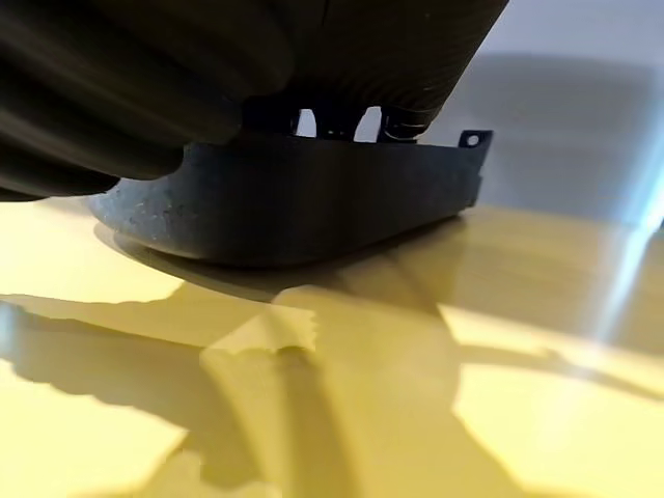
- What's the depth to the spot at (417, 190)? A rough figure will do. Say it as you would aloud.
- seventeen centimetres
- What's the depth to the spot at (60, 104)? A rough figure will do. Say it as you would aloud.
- six centimetres
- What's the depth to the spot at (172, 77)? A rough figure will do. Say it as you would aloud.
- six centimetres
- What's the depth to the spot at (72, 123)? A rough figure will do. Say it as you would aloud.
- six centimetres
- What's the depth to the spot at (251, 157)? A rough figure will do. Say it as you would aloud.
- eleven centimetres
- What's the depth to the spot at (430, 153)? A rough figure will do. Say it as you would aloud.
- sixteen centimetres
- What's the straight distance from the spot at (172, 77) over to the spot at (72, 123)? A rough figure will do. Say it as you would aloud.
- two centimetres
